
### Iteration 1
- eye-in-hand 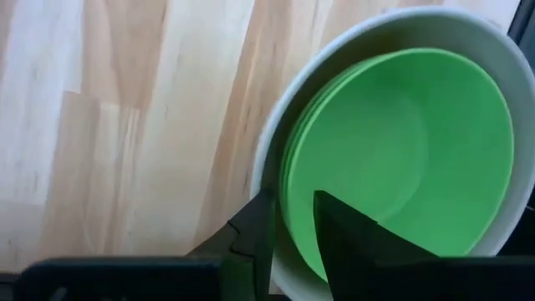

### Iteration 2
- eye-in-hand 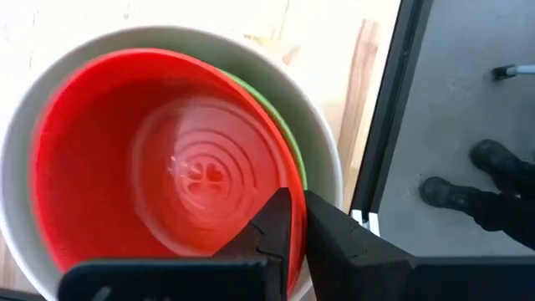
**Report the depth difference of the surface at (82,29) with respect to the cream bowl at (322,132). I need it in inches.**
2.2

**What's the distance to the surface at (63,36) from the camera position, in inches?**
7.1

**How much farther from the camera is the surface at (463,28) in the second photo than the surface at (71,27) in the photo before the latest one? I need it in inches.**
32.5

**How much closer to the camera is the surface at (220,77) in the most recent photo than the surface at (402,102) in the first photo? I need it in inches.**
1.7

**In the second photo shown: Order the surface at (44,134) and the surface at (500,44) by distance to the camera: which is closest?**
surface at (44,134)

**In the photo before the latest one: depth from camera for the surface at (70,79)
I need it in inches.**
5.8

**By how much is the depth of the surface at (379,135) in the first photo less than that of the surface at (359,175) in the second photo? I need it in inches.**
1.5

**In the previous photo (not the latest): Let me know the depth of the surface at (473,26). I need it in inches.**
4.6

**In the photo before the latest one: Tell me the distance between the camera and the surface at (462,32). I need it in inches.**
4.7

